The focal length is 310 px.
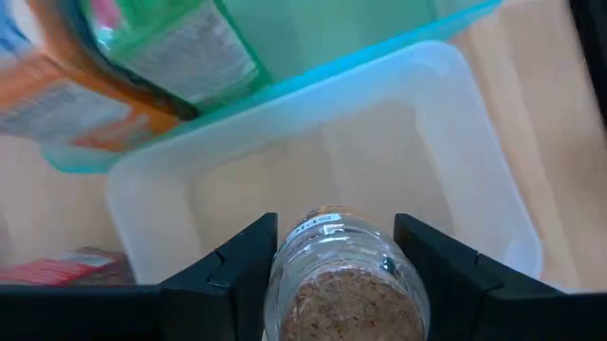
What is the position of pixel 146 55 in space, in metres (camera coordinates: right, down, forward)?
(-0.055, -0.041, 0.105)

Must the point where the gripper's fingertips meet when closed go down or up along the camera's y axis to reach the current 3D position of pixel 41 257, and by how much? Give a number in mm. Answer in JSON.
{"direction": "down", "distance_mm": 40}

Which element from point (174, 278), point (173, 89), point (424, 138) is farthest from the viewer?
point (424, 138)

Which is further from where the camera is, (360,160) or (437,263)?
(360,160)

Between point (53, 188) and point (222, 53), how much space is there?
18.4 cm

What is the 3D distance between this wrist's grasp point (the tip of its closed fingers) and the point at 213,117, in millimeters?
93

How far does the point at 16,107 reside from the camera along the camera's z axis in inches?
4.05

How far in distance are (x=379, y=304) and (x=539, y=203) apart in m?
0.211

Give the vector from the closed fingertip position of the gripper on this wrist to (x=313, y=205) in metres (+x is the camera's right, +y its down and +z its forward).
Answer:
(-0.005, 0.003, 0.104)

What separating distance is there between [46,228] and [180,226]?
97 mm

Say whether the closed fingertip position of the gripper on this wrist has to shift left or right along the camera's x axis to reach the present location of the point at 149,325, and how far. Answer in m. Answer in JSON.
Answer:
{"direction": "left", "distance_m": 0.029}

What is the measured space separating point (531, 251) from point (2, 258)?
0.372 metres

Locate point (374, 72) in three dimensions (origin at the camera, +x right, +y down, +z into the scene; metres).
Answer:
(0.041, -0.062, 0.186)

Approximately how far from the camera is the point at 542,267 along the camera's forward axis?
20.9 cm

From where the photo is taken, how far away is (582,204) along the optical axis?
0.695ft

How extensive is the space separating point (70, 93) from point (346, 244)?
10.8 centimetres

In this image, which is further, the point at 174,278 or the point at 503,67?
the point at 503,67

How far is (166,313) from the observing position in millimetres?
37

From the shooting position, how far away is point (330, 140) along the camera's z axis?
0.704 feet

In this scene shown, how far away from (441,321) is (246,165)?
0.544 ft

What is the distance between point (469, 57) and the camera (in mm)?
216

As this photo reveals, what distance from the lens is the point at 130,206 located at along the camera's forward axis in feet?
0.688

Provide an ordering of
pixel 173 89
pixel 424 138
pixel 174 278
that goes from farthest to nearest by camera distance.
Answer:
pixel 424 138 → pixel 173 89 → pixel 174 278

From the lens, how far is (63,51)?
0.096 metres

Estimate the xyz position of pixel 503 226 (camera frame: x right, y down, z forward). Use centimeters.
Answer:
(13.7, 3.7, 21.1)

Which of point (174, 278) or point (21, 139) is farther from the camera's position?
point (21, 139)

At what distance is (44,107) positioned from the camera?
0.108 m
